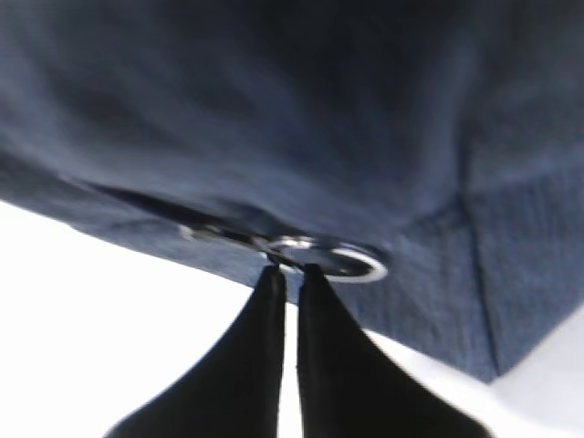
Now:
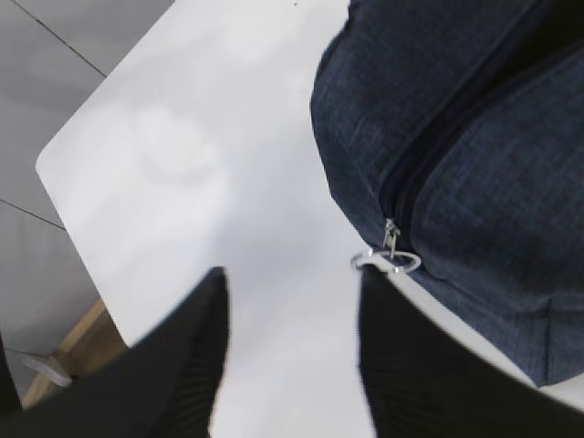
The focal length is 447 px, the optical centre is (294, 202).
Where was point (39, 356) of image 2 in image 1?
out of view
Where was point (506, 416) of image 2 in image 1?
on the gripper
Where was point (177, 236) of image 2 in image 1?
out of view
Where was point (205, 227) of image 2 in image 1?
out of view
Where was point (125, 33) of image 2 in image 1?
out of view
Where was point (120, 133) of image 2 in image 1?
out of view
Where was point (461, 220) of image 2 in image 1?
moved
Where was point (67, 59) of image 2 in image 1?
out of view
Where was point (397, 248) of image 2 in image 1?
moved
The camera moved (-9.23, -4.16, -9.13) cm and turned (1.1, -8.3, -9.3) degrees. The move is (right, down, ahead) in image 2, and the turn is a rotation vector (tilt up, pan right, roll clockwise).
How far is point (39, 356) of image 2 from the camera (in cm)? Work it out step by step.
Same point in image 1: out of view, so can't triangulate
Estimated depth ≈ 149.2 cm
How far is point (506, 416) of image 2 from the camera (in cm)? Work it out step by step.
Same point in image 1: it moves with the camera, so can't triangulate
Estimated depth ≈ 5.9 cm
